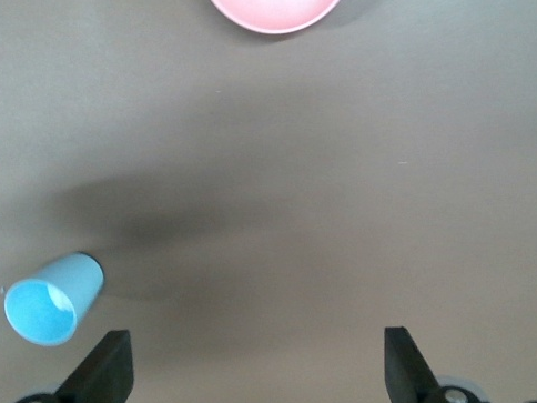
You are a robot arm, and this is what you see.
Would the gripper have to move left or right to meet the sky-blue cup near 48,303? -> left
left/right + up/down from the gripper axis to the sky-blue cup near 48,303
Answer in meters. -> left by 0.258 m and down by 0.119 m
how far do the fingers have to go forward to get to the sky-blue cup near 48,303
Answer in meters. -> 0.308 m
